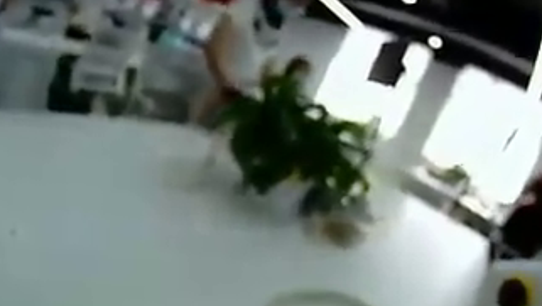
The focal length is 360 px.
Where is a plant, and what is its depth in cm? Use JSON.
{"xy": [284, 137], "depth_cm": 71.7}
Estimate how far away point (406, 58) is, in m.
2.00
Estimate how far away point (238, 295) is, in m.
0.51
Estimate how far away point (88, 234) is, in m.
0.46
